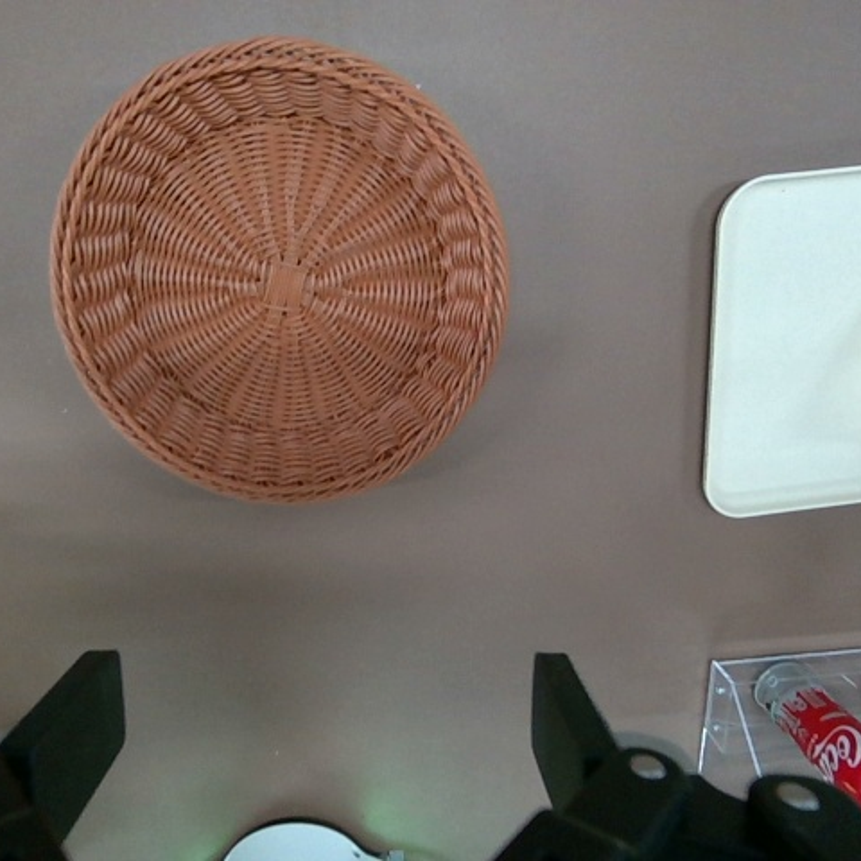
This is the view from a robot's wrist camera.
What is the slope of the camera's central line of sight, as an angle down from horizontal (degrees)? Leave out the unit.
71
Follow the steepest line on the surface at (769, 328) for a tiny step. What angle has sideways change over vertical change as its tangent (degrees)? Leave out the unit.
90
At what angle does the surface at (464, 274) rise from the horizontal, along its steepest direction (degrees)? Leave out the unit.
63
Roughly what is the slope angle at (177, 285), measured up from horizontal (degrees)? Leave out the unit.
0
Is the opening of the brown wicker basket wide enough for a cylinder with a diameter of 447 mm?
no
